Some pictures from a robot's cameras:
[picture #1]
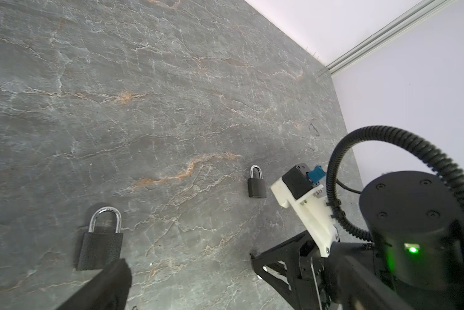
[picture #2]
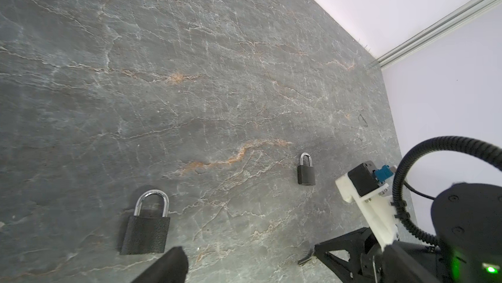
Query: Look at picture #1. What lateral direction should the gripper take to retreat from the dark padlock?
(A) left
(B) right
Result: B
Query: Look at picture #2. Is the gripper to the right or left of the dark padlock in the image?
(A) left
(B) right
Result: B
